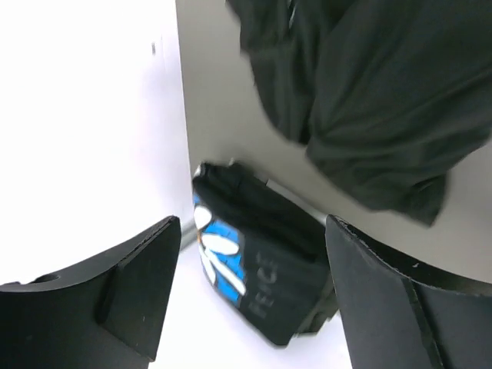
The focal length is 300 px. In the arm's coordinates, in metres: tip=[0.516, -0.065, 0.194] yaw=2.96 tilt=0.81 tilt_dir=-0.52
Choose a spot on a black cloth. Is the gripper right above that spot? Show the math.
Black cloth: at (380, 84)
Where the gripper would land: (352, 153)
Error right in the picture ≈ 0.008 m
Error up in the picture ≈ 0.049 m
Picture right, in the arm's axes = (cos(yaw), sin(yaw)) = (cos(2.96), sin(2.96)) = (-0.984, 0.181)
Picture up, in the arm's axes = (-sin(yaw), cos(yaw)) = (-0.181, -0.984)
Move = error right × picture right + error up × picture up = 0.008 × (-0.984, 0.181) + 0.049 × (-0.181, -0.984) = (-0.017, -0.047) m
Goal = tip + move = (0.516, -0.065) + (-0.017, -0.047) = (0.499, -0.112) m
Distance to move = √((-0.017)² + (-0.047)²) = 0.050 m
Lined up (within 0.02 m)? 0.050 ≥ 0.02, so no
